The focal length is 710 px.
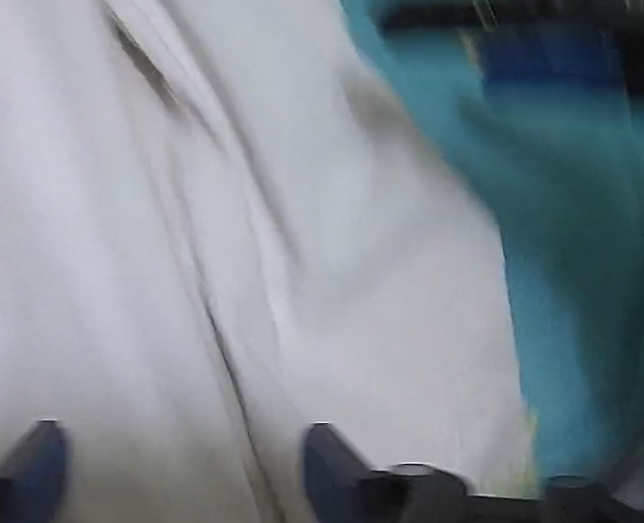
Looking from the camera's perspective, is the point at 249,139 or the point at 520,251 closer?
the point at 249,139

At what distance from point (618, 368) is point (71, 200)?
22.4 cm

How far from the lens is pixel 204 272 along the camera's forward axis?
0.668ft

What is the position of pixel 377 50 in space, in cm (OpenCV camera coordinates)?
(2.6, -9.0, 29.9)

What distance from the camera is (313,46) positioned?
0.26 metres

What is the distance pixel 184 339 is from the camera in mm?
190

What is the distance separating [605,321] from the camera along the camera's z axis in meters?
0.29

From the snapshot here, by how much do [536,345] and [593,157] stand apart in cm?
11.8

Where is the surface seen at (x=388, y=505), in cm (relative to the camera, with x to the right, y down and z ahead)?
(1.1, 3.6, 10.3)

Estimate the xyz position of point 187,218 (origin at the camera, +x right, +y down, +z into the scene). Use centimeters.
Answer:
(-4.0, -1.3, 21.0)

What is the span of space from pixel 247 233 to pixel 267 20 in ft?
0.30

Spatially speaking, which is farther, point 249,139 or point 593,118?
point 593,118

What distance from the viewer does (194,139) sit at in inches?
8.89

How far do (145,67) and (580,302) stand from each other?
0.20m

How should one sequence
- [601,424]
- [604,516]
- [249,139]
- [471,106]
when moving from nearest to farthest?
1. [604,516]
2. [249,139]
3. [601,424]
4. [471,106]

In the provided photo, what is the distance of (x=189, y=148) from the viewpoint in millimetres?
224

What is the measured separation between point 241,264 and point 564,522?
5.41 inches

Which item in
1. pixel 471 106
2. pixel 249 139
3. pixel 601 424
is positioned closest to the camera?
pixel 249 139

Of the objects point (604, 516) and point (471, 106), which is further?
point (471, 106)

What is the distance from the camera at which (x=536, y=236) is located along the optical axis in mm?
291

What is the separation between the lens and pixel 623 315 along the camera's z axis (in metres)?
0.29

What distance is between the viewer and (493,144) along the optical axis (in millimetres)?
304

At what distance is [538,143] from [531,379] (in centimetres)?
11.6
